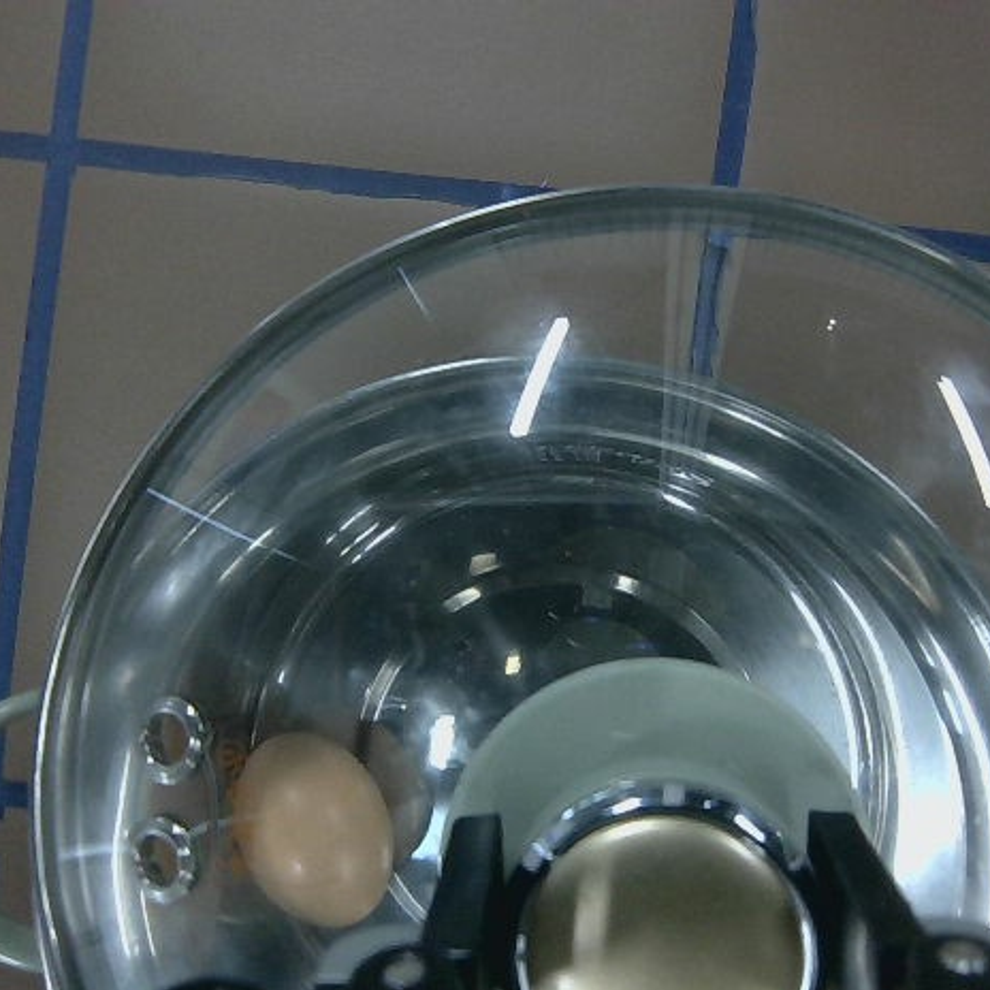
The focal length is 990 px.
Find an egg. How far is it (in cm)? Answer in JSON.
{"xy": [310, 816], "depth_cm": 23.0}
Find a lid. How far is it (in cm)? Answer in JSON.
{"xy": [747, 436], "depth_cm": 22.3}
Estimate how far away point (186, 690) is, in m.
0.218
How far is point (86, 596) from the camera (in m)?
0.199
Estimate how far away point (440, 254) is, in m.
0.207
